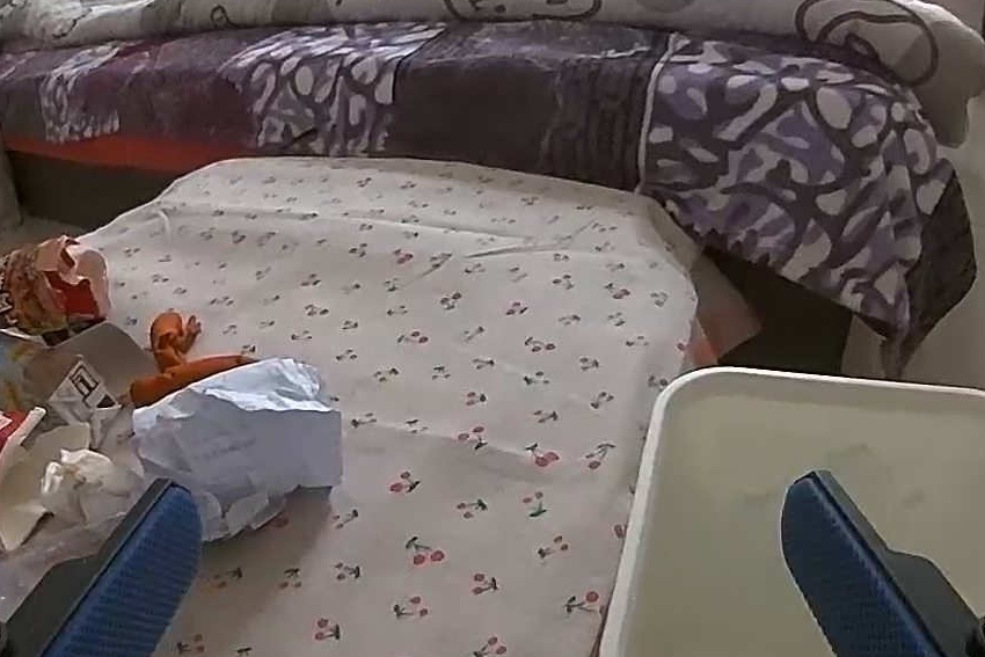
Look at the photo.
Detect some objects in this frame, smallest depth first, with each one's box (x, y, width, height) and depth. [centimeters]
crumpled white paper: [133, 359, 210, 180], 28.4 cm
crumpled white paper: [41, 450, 104, 75], 28.6 cm

